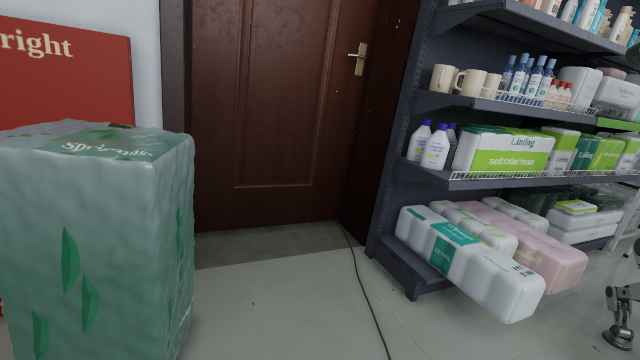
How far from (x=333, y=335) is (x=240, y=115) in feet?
3.424

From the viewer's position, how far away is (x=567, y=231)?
67.62 inches

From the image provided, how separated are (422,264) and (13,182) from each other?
1375 mm

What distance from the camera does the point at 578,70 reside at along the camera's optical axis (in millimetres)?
1338

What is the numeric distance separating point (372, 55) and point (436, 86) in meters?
0.495

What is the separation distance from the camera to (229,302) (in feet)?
3.770

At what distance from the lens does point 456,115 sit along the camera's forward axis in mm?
1476

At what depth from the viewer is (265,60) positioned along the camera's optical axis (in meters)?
1.386

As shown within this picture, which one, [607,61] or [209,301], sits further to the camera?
[607,61]

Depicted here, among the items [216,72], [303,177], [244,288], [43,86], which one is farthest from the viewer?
[303,177]

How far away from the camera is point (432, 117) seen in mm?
1413

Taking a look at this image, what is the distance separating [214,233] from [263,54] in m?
0.948

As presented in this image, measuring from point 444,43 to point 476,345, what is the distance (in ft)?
4.064

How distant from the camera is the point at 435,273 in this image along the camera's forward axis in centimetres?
130.2

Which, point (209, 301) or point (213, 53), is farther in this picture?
point (213, 53)

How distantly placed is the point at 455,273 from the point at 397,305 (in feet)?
0.914

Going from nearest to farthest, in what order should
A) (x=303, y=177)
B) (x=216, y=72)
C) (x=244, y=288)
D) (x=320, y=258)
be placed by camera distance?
1. (x=244, y=288)
2. (x=216, y=72)
3. (x=320, y=258)
4. (x=303, y=177)

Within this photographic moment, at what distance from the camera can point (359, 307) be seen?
1.227m

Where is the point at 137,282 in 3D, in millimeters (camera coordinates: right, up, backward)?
(-414, -233, -670)

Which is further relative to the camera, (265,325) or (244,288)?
(244,288)

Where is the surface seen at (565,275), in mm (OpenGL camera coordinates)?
(1019, -396, -1225)

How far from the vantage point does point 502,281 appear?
3.434 feet

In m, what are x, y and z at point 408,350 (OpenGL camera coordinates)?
(0.318, -0.612, -1.060)
